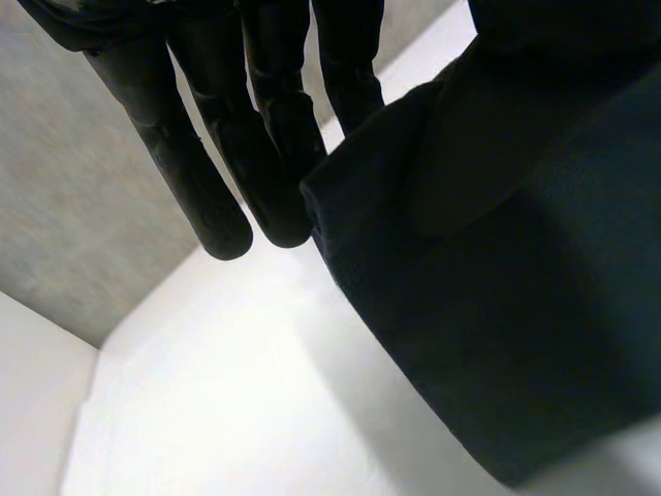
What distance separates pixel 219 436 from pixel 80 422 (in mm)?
321

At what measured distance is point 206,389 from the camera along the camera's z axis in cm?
38.4

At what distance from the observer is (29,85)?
0.564 meters

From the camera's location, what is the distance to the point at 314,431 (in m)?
0.267

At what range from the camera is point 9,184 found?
59.2cm

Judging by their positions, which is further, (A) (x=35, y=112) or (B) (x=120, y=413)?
(A) (x=35, y=112)

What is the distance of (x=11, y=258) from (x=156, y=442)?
0.449 metres

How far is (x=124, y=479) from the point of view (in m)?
0.366

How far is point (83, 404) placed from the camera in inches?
22.03

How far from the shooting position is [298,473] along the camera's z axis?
25.2 cm

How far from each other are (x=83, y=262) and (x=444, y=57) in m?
0.652

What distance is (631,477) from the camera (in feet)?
0.525

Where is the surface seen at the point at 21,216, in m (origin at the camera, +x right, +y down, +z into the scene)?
(-0.472, -0.053, 0.610)

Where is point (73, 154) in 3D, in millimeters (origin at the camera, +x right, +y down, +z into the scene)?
(-391, -147, 610)

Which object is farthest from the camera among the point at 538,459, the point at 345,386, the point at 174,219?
the point at 174,219

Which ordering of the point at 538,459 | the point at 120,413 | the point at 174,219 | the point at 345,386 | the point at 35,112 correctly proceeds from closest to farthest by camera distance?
the point at 538,459, the point at 345,386, the point at 120,413, the point at 35,112, the point at 174,219

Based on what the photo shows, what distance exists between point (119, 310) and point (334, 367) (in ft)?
1.836

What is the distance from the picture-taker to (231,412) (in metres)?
0.334

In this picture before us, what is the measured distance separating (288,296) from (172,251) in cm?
39.1

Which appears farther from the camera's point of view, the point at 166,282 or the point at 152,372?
the point at 166,282

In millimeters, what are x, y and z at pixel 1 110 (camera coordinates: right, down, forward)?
(-460, -198, 561)

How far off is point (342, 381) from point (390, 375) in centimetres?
3.8

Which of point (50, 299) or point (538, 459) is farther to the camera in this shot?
point (50, 299)
